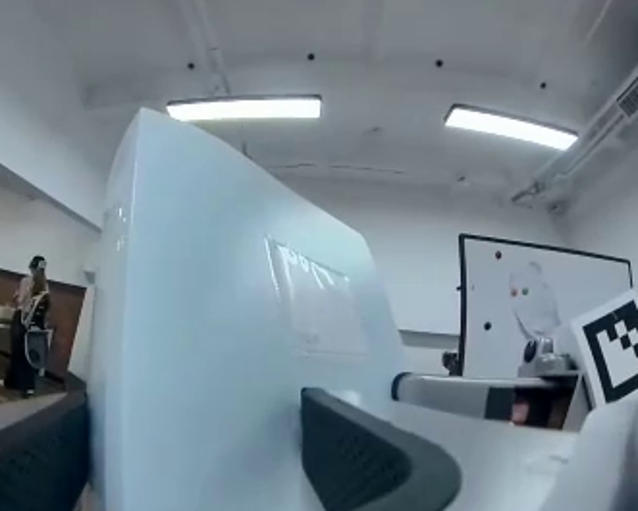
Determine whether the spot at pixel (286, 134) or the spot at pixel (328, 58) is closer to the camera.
The spot at pixel (328, 58)
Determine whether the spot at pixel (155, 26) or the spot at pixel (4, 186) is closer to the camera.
The spot at pixel (155, 26)
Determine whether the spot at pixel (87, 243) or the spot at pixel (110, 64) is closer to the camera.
The spot at pixel (110, 64)
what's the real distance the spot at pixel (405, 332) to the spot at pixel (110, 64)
Roughly 4.31 metres
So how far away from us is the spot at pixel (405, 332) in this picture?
Roughly 3.43 metres
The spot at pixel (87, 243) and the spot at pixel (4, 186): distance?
Roughly 2.73 metres
